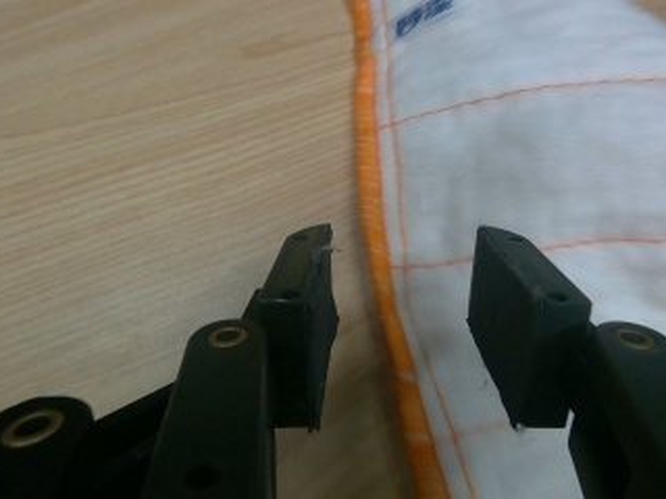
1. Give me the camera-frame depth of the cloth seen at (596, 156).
about 5.4 inches
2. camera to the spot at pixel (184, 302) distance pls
about 5.0 inches
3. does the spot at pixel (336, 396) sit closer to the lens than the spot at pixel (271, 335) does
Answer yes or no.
no
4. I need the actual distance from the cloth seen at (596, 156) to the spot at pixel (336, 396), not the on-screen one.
about 4.3 inches
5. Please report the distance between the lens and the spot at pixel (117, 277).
about 5.2 inches
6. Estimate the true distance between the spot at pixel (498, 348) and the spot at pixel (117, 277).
about 4.1 inches
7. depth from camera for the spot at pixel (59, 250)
about 5.4 inches
